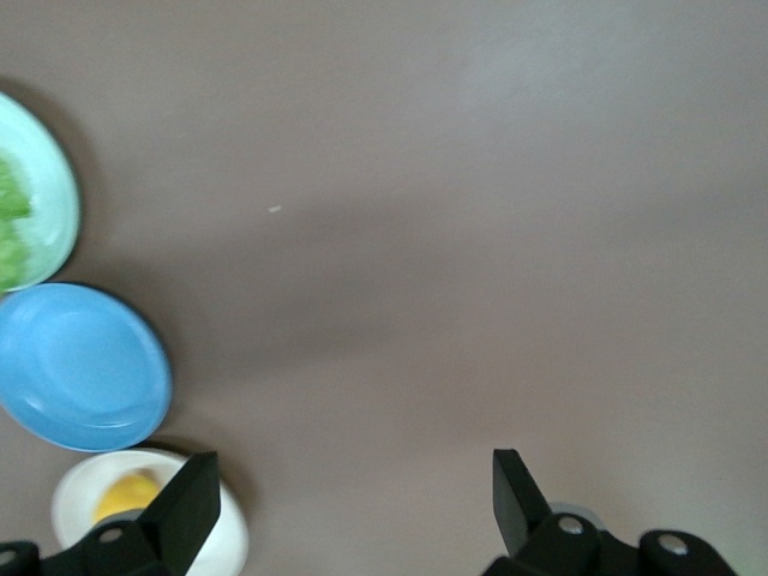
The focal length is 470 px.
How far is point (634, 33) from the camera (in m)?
0.38
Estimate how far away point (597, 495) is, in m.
0.52
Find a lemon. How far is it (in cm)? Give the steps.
Pixel: (125, 495)
Edges: (97, 503), (157, 483)
Size in the image = √((157 - 97)² + (503 - 483)²) = 63 px
Physical size ≈ 6.8 cm
Distance = focal length · physical size / size in the image = 470 · 6.8 / 63 = 50.7 cm
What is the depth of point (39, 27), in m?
0.41
